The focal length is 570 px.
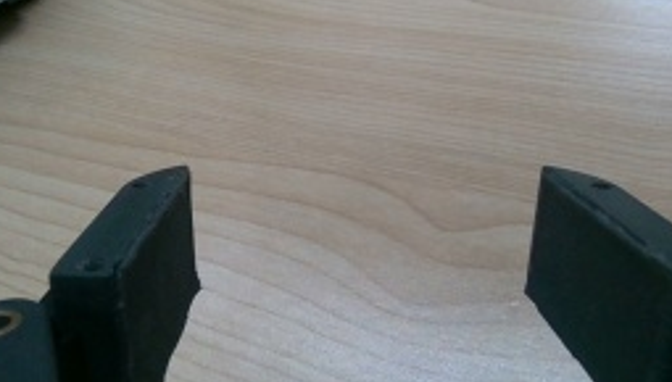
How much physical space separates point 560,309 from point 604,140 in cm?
9.6

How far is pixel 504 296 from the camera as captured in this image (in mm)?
154

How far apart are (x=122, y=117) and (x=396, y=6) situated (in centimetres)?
12.3

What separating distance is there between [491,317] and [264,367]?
61 millimetres

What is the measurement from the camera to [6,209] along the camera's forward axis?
21.5 centimetres

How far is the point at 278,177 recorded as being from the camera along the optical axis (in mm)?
196

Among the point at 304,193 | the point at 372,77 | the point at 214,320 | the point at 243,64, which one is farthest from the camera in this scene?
the point at 243,64

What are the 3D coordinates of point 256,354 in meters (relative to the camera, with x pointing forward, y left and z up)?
(0.158, 0.022, -0.045)

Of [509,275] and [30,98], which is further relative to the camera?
[30,98]

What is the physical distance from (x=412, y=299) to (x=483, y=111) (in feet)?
0.236

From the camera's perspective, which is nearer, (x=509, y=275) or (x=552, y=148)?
(x=509, y=275)

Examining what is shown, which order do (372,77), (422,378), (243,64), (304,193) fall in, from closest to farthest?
1. (422,378)
2. (304,193)
3. (372,77)
4. (243,64)

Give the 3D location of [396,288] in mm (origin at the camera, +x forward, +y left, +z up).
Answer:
(162, -17, -27)

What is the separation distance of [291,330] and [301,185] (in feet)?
0.167

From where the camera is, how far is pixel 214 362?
0.160 m

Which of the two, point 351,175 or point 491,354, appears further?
point 351,175

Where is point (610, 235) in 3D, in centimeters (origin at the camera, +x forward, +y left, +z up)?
(8.3, -3.9, -0.6)

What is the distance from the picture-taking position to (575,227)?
0.092 meters

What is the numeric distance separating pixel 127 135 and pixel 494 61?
144 mm

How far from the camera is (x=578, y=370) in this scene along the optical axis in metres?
0.139

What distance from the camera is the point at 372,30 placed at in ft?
0.764

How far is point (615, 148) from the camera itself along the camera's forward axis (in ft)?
0.571

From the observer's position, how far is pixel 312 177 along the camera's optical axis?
0.631 ft
